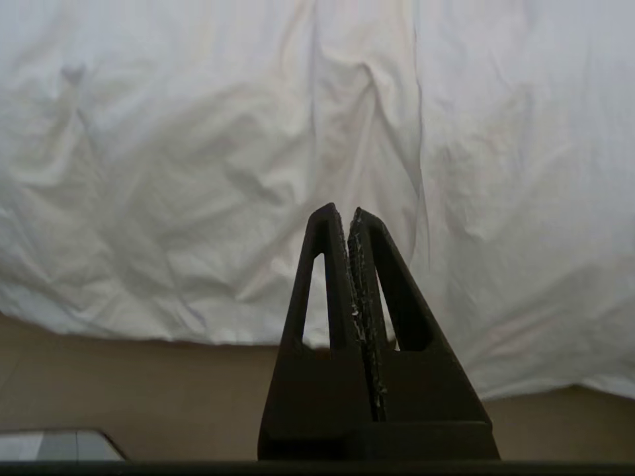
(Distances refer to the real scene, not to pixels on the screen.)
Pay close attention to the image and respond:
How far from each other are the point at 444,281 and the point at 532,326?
0.118m

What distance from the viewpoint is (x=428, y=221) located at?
1.534ft

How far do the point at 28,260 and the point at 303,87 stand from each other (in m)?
0.400

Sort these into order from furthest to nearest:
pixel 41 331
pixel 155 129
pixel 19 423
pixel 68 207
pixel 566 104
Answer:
1. pixel 41 331
2. pixel 19 423
3. pixel 68 207
4. pixel 155 129
5. pixel 566 104

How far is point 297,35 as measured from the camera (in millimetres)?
473

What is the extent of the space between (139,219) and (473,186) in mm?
389

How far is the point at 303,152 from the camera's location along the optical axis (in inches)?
18.33

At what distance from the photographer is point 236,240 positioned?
520 mm

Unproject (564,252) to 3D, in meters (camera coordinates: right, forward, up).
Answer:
(0.262, 0.451, -0.016)

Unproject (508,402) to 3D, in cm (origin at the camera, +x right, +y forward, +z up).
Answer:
(35.4, 78.4, -30.5)

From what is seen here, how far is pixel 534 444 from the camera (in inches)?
29.32

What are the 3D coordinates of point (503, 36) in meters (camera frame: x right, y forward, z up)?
(0.191, 0.438, 0.208)

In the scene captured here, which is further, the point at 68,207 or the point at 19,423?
the point at 19,423

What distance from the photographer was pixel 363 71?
43.9 centimetres

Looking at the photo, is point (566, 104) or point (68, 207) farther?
point (68, 207)

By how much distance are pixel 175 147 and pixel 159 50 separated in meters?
0.106

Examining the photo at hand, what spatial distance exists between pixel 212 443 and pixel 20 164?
0.533m

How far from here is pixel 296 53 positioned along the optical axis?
1.531 feet

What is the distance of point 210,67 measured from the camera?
0.461 metres

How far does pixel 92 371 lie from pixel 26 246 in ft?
1.239

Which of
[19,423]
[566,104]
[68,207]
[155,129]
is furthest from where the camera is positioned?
[19,423]

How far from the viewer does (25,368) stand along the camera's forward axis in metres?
0.797

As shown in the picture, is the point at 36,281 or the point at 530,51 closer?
the point at 530,51
